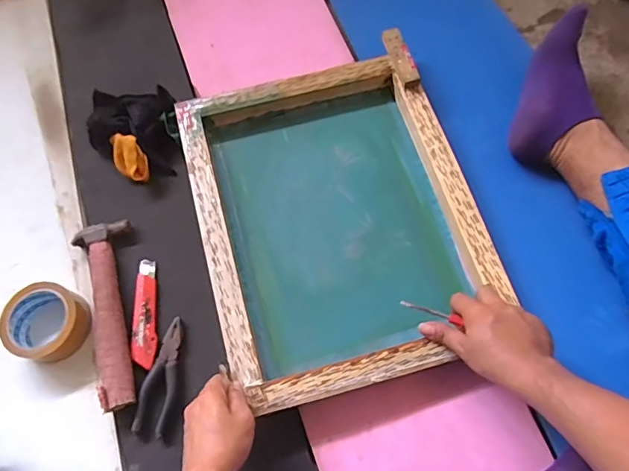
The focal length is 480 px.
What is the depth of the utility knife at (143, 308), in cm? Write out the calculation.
Opposite edges: (145, 259), (145, 370)
Actual span across the line of sight ≈ 15.4 cm
Span in pixels = 370 − 259 = 111 px
Distance = focal length × actual span ÷ span in pixels = 480 × 15.4 ÷ 111 = 66.6 cm
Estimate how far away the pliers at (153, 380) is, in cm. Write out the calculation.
Opposite edges: (182, 323), (154, 435)
Actual span across the line of sight ≈ 15.2 cm
Span in pixels = √((182 − 154)² + (435 − 323)²) = 115 px
Distance = focal length × actual span ÷ span in pixels = 480 × 15.2 ÷ 115 = 63.4 cm
